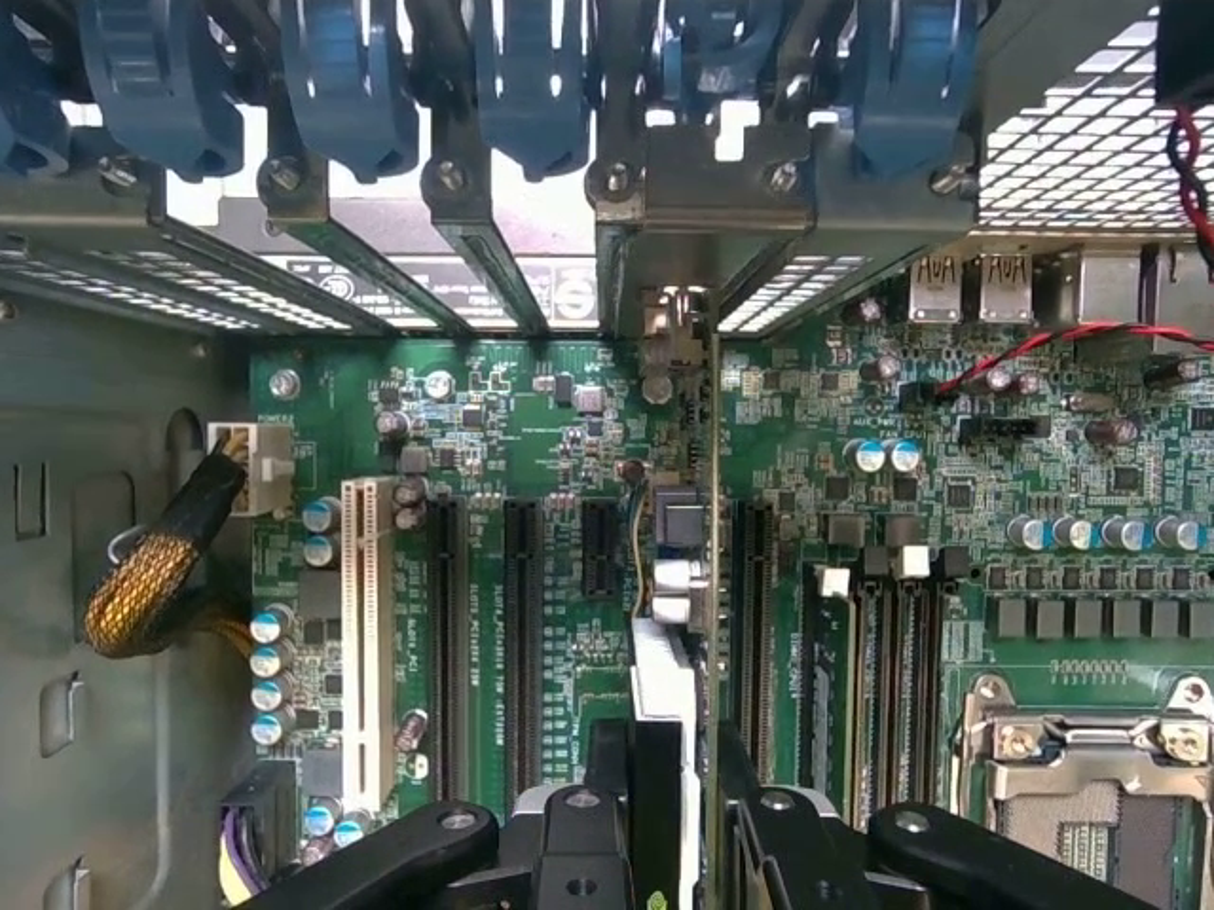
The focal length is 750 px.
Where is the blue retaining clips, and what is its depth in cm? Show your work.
Location: (532, 76)
Edges: (478, 93), (582, 85)
Span in pixels = sqrt((582 - 478)^2 + (93 - 85)^2) = 104 px
True span: about 1.1 cm
Depth = focal length * true span / span in pixels = 750 * 1.1 / 104 = 7.9 cm
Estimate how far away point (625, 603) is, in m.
0.204
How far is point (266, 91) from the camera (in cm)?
8.6
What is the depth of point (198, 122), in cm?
7.9
